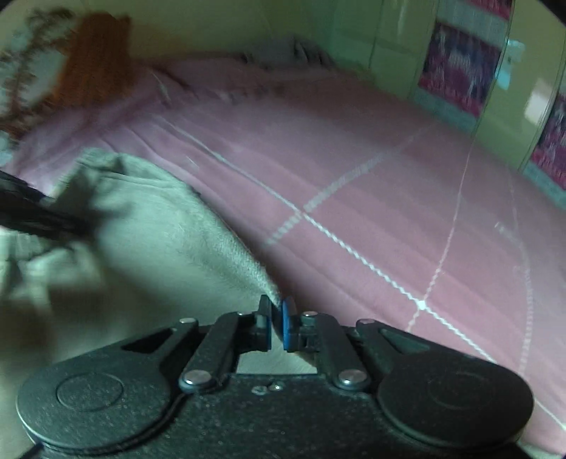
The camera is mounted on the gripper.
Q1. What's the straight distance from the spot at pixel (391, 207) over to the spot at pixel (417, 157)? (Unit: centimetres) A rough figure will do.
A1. Approx. 32 centimetres.

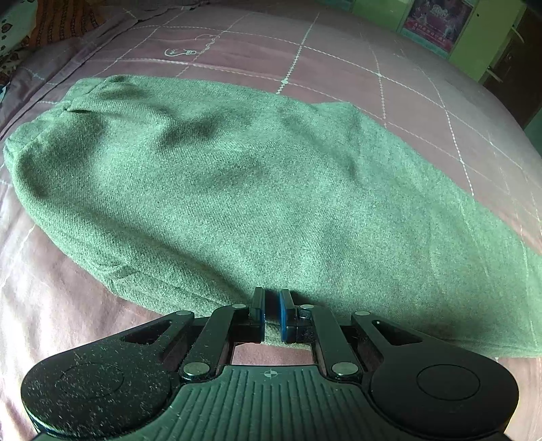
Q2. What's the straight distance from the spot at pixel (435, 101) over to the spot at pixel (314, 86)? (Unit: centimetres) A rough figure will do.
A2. Approx. 30 centimetres.

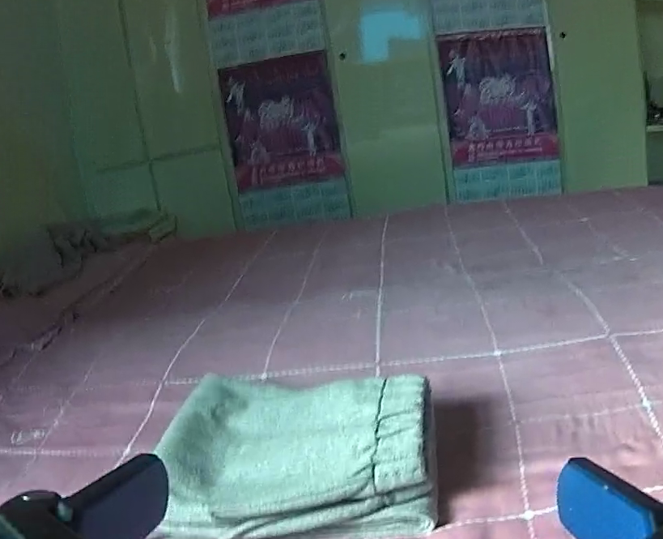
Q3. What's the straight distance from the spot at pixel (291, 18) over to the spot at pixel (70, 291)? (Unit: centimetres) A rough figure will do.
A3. Approx. 115 centimetres.

